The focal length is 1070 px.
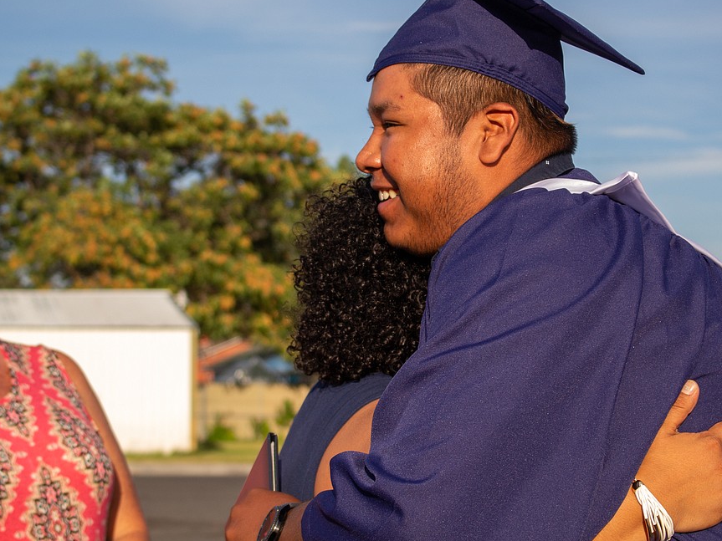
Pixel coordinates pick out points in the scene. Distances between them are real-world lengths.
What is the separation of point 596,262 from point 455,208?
32 cm

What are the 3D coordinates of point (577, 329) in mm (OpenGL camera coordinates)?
(309, -85, -1517)

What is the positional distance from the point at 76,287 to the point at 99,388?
5553mm

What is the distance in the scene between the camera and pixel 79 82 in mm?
26030

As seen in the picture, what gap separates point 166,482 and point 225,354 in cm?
4764

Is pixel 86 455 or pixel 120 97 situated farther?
pixel 120 97

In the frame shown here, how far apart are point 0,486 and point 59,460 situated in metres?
0.18

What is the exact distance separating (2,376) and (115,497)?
487mm

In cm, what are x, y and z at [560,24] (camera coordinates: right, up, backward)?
(34, 42, -182)

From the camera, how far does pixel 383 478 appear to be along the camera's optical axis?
1.48 metres

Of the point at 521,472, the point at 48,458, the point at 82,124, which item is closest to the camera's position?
the point at 521,472

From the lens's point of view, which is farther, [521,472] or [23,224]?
[23,224]

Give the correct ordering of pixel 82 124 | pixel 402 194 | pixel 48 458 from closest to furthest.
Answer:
1. pixel 402 194
2. pixel 48 458
3. pixel 82 124

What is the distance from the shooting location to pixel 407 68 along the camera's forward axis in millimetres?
1867

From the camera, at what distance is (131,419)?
2029 cm

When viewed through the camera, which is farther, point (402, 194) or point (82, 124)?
point (82, 124)

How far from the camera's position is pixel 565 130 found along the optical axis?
6.14ft

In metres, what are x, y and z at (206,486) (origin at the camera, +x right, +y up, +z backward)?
(-2.26, -3.15, -15.67)

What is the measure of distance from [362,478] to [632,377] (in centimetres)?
42

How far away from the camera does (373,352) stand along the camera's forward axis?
91.3 inches

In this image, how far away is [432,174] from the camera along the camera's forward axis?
1.81 meters

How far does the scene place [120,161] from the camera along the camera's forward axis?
26516 mm

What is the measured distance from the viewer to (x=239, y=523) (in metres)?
1.97
